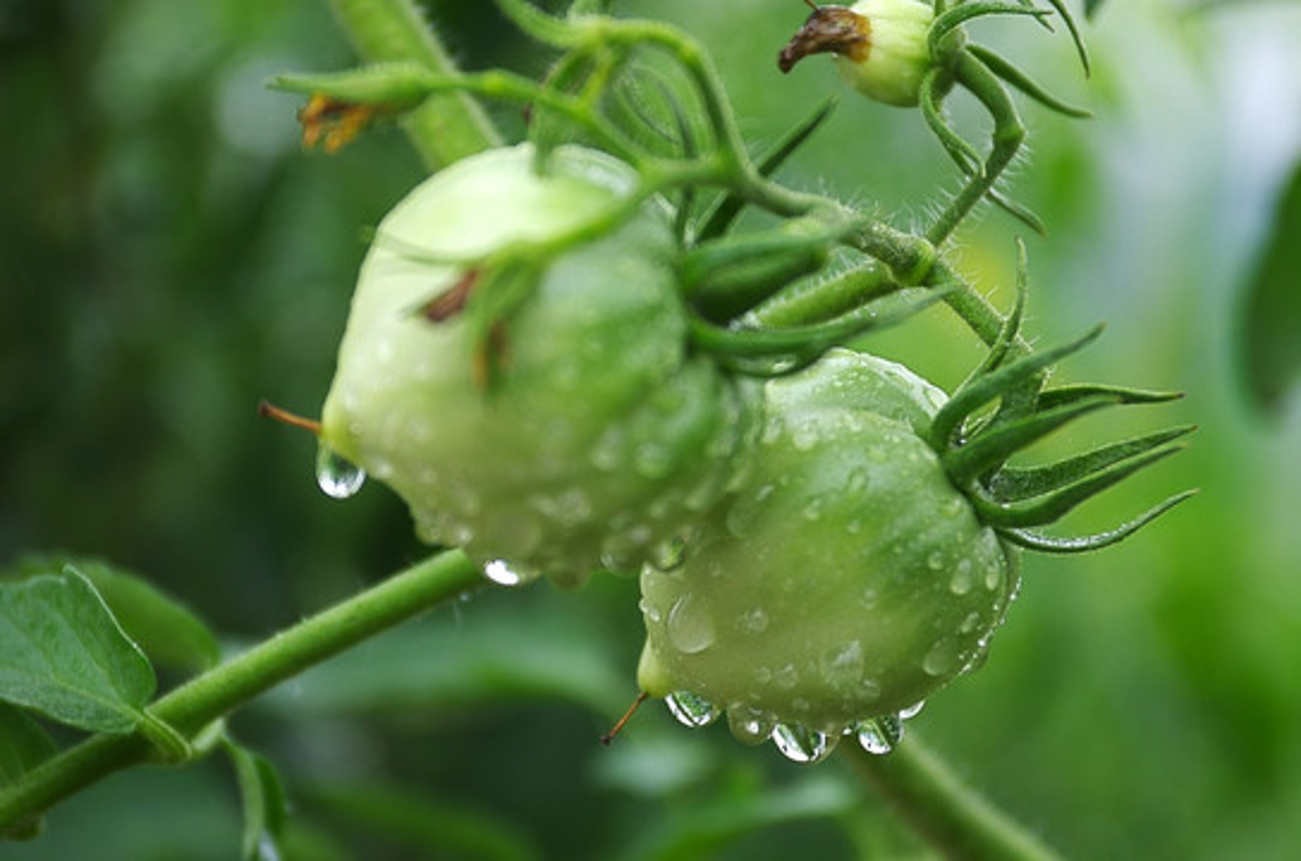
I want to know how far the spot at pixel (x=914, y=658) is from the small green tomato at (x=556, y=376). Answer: 0.052 m
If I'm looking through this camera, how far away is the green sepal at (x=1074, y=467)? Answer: 0.269 m
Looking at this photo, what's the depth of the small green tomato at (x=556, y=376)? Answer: 0.234 m
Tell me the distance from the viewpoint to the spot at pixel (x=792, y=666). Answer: 0.264 m
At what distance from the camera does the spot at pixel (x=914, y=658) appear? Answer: 0.265 m
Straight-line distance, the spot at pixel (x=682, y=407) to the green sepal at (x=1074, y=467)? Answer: 0.048 m
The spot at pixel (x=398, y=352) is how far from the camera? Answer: 0.236 m
